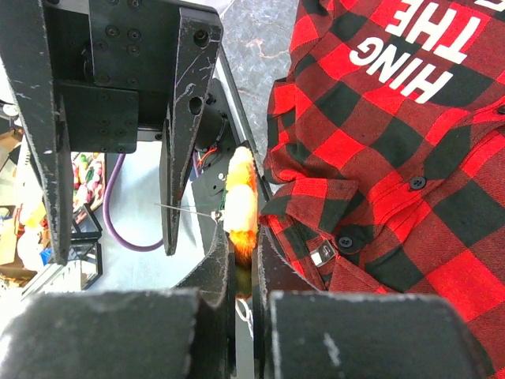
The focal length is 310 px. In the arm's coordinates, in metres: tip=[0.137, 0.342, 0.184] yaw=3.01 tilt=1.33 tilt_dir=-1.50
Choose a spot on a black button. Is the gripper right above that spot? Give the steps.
Black button: pixel (418, 181)
Spot straight below the gripper: (361, 268)
Gap right in the picture ≈ 0.055 m
Gap up in the picture ≈ 0.067 m
Picture right, in the arm's axes = (cos(yaw), sin(yaw)) = (cos(3.01), sin(3.01)) = (-0.991, 0.131)
Picture up, in the arm's axes = (-sin(yaw), cos(yaw)) = (-0.131, -0.991)
Move = gap right × picture right + gap up × picture up = 0.055 × (-0.991, 0.131) + 0.067 × (-0.131, -0.991) = (-0.063, -0.059) m
Goal = tip + move = (0.137, 0.342) + (-0.063, -0.059) = (0.074, 0.283) m
Distance to move = √((-0.063)² + (-0.059)²) = 0.086 m
Lined up (within 0.02 m)? 0.086 ≥ 0.02, so no
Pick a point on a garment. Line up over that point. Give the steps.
Garment: pixel (387, 153)
Spot straight below the gripper: (361, 268)
Gap right in the picture ≈ 0.035 m
Gap up in the picture ≈ 0.099 m
Picture right, in the arm's axes = (cos(yaw), sin(yaw)) = (cos(3.01), sin(3.01)) = (-0.991, 0.131)
Picture up, in the arm's axes = (-sin(yaw), cos(yaw)) = (-0.131, -0.991)
Move = gap right × picture right + gap up × picture up = 0.035 × (-0.991, 0.131) + 0.099 × (-0.131, -0.991) = (-0.048, -0.094) m
Goal = tip + move = (0.137, 0.342) + (-0.048, -0.094) = (0.089, 0.248) m
Distance to move = √((-0.048)² + (-0.094)²) = 0.106 m
Lined up before moving (within 0.02 m)? 0.106 ≥ 0.02, so no
